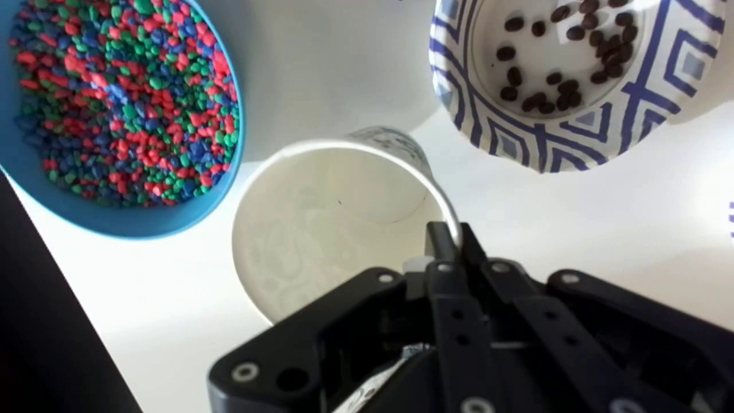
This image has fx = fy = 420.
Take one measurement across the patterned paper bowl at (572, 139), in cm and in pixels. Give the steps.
True size: about 14.1 cm
Edge pixels: (433, 86), (698, 86)
Size in pixels = 698 - 433 = 265 px
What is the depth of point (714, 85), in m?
0.255
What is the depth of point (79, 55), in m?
0.258
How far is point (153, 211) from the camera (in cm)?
29.0
